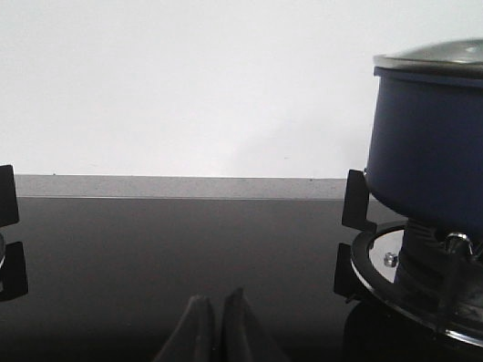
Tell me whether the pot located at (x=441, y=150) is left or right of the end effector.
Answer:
Right.
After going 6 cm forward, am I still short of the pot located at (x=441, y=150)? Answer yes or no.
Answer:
Yes.
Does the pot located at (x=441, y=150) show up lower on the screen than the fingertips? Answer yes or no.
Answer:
No.
